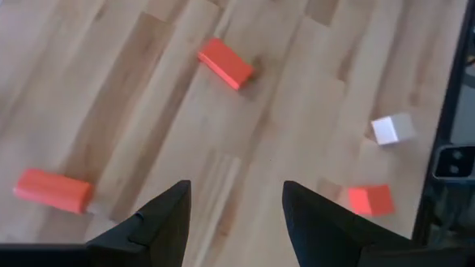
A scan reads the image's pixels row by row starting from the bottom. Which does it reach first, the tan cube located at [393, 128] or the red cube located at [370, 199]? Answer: The red cube.
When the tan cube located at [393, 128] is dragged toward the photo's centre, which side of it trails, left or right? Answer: Right.
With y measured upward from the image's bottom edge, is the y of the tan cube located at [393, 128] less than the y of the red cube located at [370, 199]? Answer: No.
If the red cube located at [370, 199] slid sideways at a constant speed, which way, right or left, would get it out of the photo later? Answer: Left.
